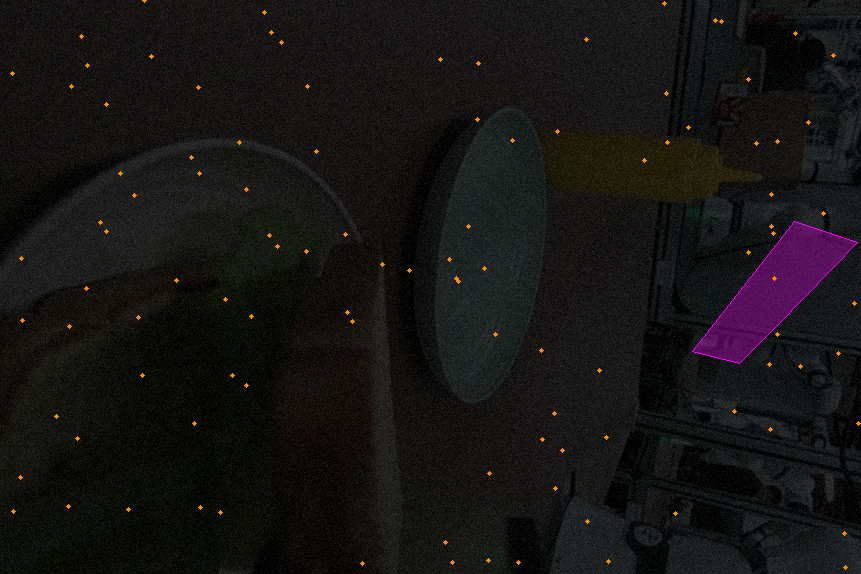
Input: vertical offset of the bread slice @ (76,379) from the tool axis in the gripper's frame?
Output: I'd say 3.9 centimetres up.
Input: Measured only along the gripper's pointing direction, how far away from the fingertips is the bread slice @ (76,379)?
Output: About 1.8 centimetres.
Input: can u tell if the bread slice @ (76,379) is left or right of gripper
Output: Left, no doubt.
